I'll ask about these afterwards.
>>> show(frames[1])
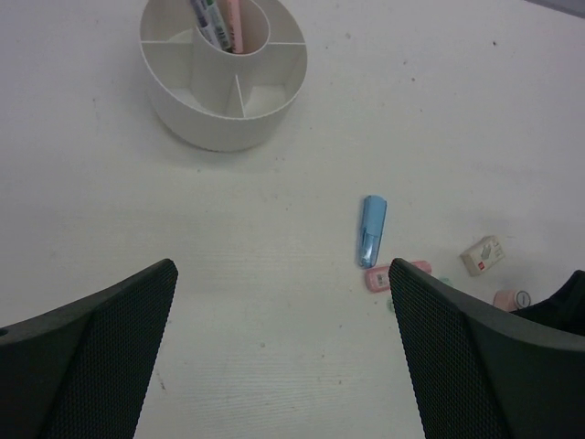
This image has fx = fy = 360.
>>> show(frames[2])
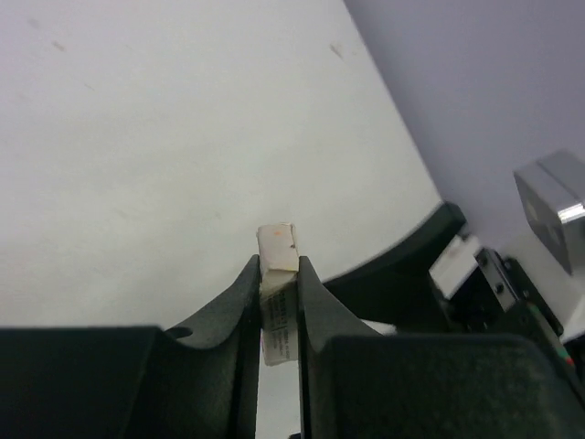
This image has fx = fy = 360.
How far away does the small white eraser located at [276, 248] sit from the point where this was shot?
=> approximately 128 mm
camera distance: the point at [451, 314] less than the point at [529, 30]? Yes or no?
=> yes
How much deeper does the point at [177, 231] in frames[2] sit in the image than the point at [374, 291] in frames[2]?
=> approximately 150 mm
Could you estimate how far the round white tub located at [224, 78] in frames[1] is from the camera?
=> approximately 310 mm
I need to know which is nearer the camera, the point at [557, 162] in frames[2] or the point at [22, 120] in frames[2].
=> the point at [557, 162] in frames[2]
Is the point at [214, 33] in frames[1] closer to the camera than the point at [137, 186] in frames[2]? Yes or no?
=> yes
